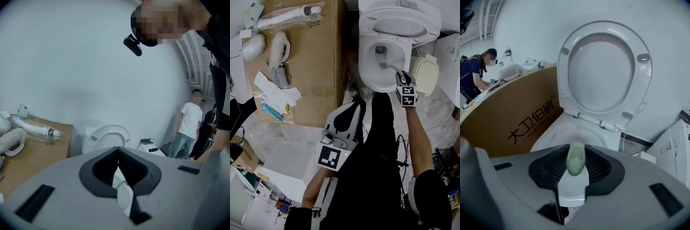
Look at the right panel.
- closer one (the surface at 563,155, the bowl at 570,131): The surface at 563,155
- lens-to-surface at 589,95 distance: 28 cm
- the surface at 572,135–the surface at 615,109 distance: 24 cm
